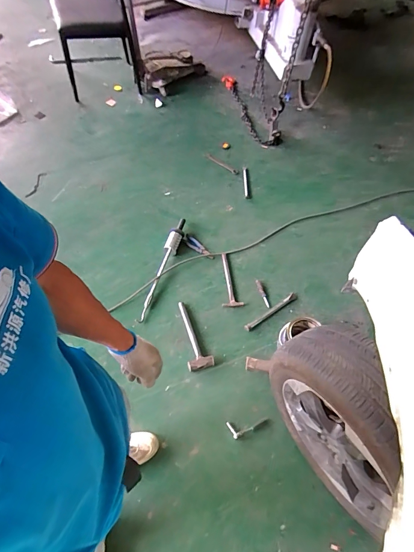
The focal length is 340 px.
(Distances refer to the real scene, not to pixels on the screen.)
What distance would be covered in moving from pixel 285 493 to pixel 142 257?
1.151 m

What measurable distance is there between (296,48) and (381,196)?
0.963 m

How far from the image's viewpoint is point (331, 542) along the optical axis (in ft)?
3.906

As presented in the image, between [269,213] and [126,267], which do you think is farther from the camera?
[269,213]

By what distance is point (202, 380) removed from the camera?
147.0cm

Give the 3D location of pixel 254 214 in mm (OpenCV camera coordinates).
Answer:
(270, -349, 1968)

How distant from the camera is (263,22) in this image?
204.9cm

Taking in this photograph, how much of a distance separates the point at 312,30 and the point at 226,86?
0.654 meters

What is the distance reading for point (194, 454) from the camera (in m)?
1.300

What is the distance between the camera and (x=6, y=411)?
0.776 feet

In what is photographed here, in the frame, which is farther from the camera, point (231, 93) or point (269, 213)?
point (231, 93)

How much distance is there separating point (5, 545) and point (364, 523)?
4.032 ft

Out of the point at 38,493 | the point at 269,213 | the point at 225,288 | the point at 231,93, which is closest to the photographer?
the point at 38,493

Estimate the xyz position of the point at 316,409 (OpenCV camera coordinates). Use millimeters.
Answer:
(338, 415, 1066)

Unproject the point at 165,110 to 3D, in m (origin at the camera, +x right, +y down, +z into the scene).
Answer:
(-0.278, -1.101, 2.286)

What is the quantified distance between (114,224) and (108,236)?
6.7cm

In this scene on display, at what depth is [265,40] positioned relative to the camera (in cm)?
211.3

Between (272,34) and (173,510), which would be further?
(272,34)

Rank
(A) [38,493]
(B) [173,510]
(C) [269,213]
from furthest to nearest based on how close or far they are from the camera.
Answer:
(C) [269,213] → (B) [173,510] → (A) [38,493]

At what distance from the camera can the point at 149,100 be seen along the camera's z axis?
229.8cm

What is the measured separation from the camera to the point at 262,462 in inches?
50.73

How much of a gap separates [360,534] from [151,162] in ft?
6.565

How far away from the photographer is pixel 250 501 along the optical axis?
1.220m
